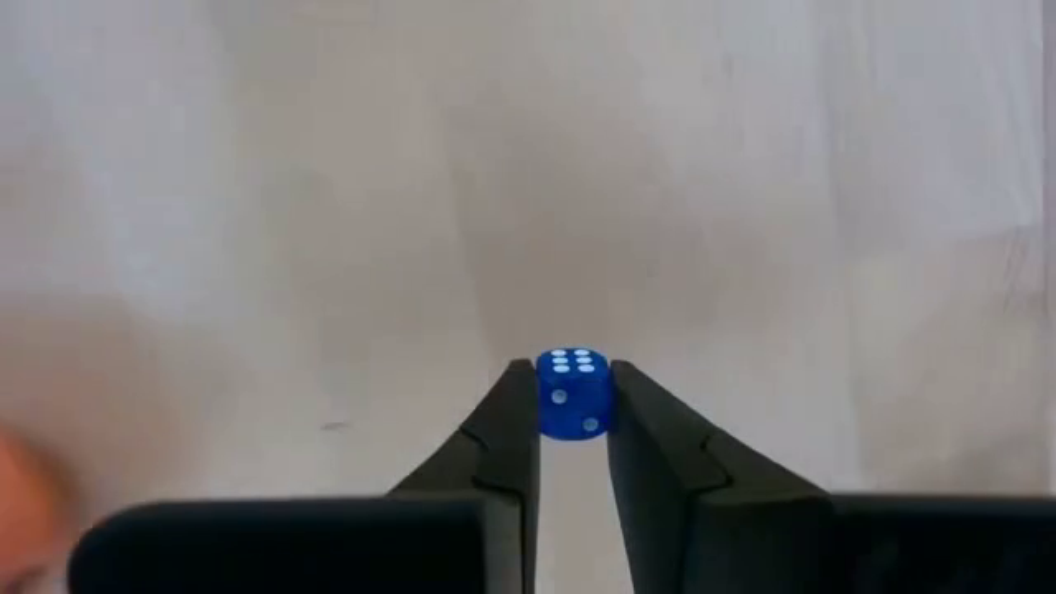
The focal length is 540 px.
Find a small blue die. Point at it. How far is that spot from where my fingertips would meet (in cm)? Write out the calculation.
Where the fingertips would meet: pixel (577, 386), depth ≈ 10.9 cm
Small blue die: pixel (575, 396), depth ≈ 9.6 cm
Ahead = object depth - fingertip depth = 9.6 - 10.9 = -1.3 cm
Right of the fingertips ≈ -0.2 cm
Down from the fingertips ≈ 0.0 cm
Total distance = sqrt(ahead^2 + right^2 + down^2) = sqrt((-1.3)^2 + (-0.2)^2 + 0.0^2) = 1.3 cm
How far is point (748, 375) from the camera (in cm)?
14.0
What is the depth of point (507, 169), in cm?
13.1
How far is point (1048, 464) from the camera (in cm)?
14.1
